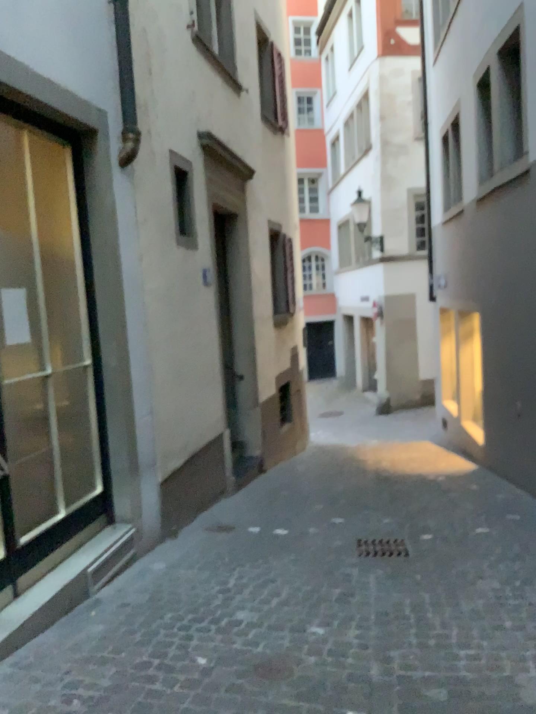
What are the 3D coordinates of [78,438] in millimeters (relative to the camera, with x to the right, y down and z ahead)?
(-1178, 555, 3752)

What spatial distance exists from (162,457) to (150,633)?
1766 millimetres

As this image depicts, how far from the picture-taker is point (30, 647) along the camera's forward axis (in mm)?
2777

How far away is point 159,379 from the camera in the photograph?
4453 mm

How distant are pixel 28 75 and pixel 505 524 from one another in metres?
4.35

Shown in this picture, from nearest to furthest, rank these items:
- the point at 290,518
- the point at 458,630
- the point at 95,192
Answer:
the point at 458,630 < the point at 95,192 < the point at 290,518

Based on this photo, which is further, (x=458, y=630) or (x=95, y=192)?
(x=95, y=192)

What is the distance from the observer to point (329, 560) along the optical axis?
3.97m

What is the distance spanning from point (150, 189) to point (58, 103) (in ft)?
4.15

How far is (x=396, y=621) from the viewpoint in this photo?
305 cm

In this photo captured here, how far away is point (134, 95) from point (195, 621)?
3491 millimetres

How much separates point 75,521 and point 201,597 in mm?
884

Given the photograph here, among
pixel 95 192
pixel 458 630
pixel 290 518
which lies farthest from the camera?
pixel 290 518

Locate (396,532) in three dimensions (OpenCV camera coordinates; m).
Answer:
(0.98, 1.38, 4.53)

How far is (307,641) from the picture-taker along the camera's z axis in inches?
113

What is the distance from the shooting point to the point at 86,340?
4.01 metres

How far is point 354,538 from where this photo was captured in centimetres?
443

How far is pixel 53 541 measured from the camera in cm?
335

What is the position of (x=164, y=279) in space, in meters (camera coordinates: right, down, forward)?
(-0.78, -0.54, 4.61)

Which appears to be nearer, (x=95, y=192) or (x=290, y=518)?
(x=95, y=192)

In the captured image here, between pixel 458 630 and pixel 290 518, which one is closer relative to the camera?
pixel 458 630

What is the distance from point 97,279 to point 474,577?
2991 mm

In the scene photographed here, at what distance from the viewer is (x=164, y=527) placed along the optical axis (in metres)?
4.44
